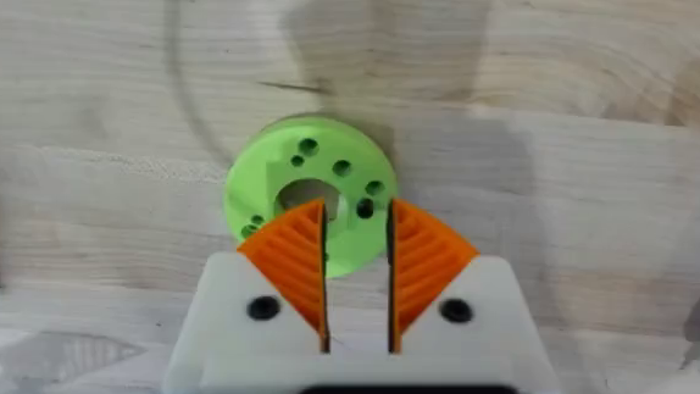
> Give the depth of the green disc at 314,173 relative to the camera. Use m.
0.215
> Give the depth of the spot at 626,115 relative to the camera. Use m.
0.220
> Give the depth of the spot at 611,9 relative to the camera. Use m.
0.197
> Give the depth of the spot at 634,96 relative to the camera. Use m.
0.215
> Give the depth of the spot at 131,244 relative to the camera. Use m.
0.262
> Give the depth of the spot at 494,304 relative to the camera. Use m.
0.123
